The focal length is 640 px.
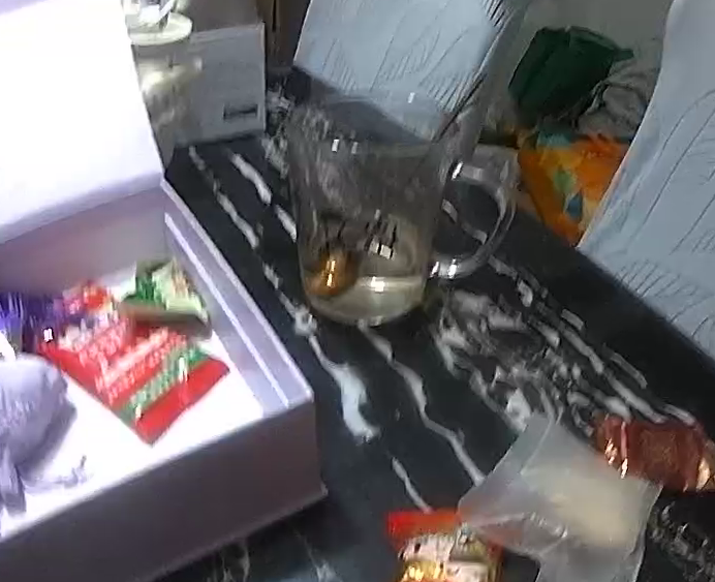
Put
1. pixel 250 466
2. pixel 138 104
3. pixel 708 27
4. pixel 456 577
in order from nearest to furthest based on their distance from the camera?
pixel 456 577, pixel 250 466, pixel 138 104, pixel 708 27

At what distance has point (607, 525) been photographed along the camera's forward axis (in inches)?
7.77

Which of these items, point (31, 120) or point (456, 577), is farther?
point (31, 120)

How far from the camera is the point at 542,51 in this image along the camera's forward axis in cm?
195.6

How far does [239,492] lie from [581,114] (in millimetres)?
2040

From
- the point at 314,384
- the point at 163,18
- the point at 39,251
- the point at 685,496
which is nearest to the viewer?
the point at 685,496

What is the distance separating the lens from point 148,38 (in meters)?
0.421

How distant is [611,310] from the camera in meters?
0.373

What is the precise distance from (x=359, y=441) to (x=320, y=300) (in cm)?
9.5

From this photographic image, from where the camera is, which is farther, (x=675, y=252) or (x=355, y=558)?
(x=675, y=252)

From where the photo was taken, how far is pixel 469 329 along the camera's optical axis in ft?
1.154

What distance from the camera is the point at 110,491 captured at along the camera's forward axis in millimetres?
194

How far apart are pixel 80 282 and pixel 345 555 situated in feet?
0.829

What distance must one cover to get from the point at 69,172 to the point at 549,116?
199.9 cm

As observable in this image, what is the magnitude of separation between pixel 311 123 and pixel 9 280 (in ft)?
0.670

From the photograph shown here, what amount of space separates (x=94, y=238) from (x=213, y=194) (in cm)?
13.1

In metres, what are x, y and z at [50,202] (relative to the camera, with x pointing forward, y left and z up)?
(0.351, 0.186, 0.062)

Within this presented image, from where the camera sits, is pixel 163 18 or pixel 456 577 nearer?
pixel 456 577

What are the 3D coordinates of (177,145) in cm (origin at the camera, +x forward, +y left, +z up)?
(57.2, 17.0, 14.1)

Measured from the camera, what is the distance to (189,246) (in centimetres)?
34.8

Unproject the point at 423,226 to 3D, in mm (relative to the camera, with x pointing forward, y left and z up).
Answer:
(324, -33, 33)

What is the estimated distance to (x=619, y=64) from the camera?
192.3 cm

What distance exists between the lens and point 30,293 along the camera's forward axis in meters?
0.362
